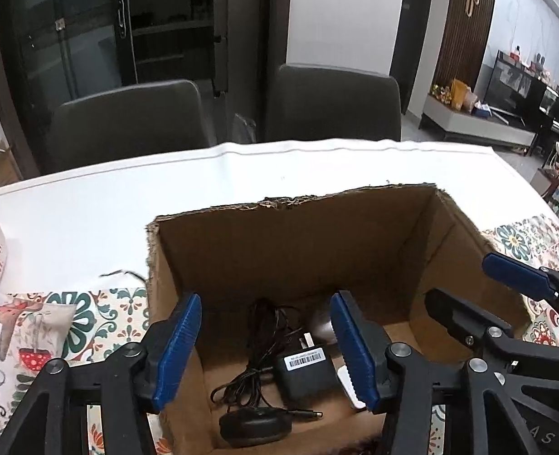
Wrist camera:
At what distance from the camera does the spot at pixel <167, 48> appear in cm? Return JSON. Answer: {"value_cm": 235.4}
Need depth of the spot at pixel <246, 165> from the camera. Measure in cm. Return JSON. Answer: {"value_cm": 47.4}
Which one is farther, camera-wise: the spot at pixel <235, 50> or the spot at pixel <98, 217>? Return JSON. Answer: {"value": "spot at pixel <235, 50>"}
